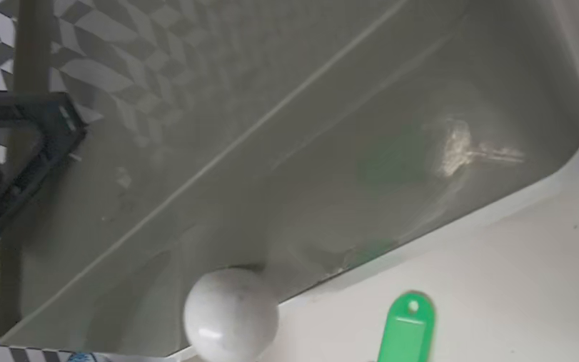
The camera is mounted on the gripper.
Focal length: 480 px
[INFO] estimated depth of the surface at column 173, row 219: 12.0 cm
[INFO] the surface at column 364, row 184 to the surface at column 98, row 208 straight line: 9.4 cm
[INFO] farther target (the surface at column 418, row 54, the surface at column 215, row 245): the surface at column 215, row 245
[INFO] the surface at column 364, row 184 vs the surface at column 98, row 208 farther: the surface at column 98, row 208
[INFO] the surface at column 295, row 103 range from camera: 9.6 cm
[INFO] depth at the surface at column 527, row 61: 9.9 cm
